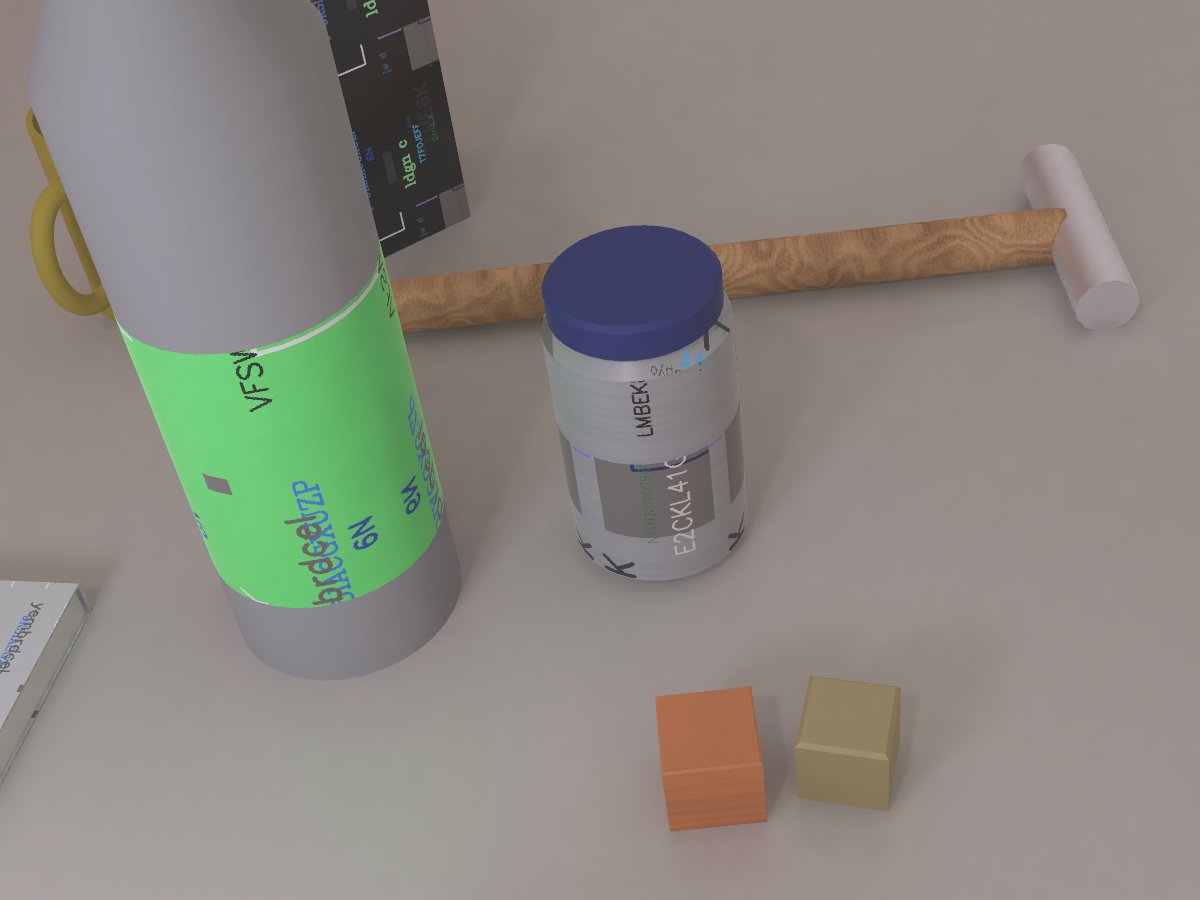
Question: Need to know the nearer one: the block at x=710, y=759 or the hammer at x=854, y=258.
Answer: block

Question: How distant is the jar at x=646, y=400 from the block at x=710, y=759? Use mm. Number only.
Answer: 122

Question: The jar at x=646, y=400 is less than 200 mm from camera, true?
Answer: no

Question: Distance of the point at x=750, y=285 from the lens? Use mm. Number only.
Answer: 716

